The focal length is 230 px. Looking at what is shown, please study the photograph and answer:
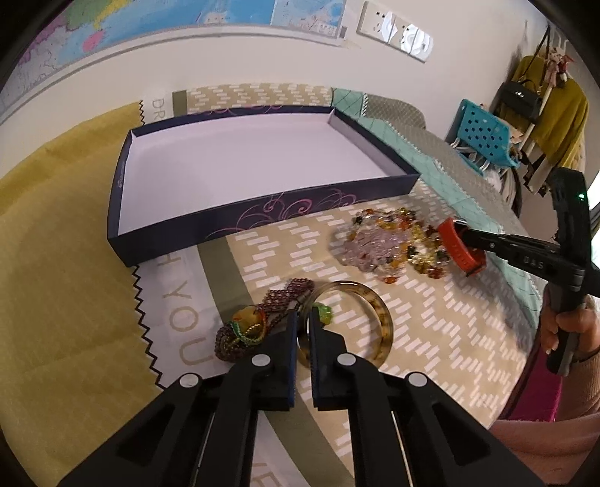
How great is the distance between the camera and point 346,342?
5.31 inches

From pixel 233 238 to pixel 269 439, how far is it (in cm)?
13.5

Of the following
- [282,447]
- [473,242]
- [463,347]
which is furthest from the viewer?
[473,242]

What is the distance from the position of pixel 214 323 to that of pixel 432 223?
0.767ft

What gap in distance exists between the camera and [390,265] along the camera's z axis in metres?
0.17

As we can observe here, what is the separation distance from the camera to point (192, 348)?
114 millimetres

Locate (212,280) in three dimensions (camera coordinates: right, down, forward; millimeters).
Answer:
(-57, 14, 142)

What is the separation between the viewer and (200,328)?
0.402 feet

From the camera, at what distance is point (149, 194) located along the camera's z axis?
171 mm

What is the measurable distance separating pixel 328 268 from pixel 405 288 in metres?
0.07

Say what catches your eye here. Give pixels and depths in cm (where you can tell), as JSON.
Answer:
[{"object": "glossy tortoiseshell bangle", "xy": [382, 317]}, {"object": "garnet beaded bracelet", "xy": [285, 296]}, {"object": "shallow navy cardboard box", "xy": [263, 215], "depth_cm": 16.5}]

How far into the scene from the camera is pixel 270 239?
0.556 ft

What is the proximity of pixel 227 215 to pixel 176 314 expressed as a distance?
0.239ft

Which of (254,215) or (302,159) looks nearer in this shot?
(254,215)

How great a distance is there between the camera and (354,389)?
0.208ft

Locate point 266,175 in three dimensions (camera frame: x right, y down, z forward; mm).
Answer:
(-33, -81, 211)

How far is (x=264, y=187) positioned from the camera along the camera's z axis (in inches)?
7.84

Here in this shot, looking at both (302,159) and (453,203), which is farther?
(453,203)
